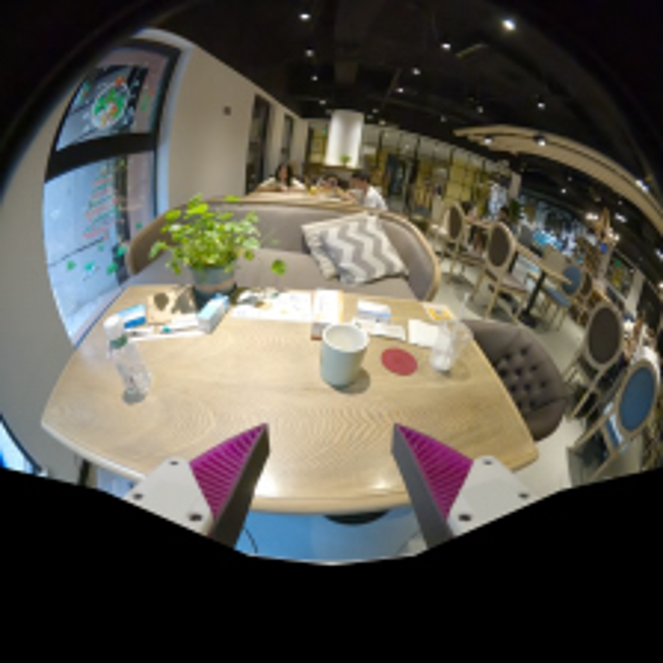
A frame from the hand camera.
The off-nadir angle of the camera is 53°.
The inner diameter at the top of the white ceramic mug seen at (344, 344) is 7.8 cm.
